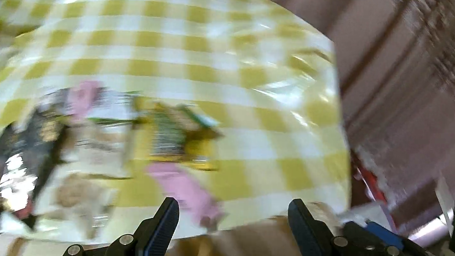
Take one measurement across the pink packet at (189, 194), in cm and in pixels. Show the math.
Actual size ≈ 9.3 cm
Edge pixels: (155, 162), (218, 222)
Apparent size = √((218 − 155)² + (222 − 162)²) = 87 px
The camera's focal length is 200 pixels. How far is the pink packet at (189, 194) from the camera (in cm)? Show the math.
Depth = focal length × actual size ÷ apparent size = 200 × 9.3 ÷ 87 = 21.4 cm
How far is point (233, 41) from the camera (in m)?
0.41
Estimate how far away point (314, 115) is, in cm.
34.2
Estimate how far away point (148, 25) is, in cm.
35.0
